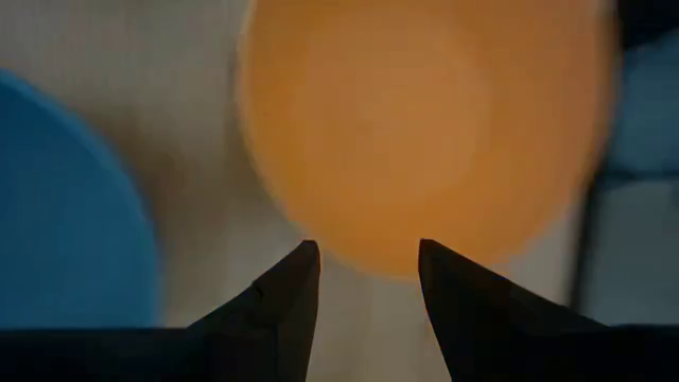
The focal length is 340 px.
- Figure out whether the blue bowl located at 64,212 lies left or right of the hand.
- left
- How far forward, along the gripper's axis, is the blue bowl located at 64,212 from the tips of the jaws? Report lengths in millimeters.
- 60 mm
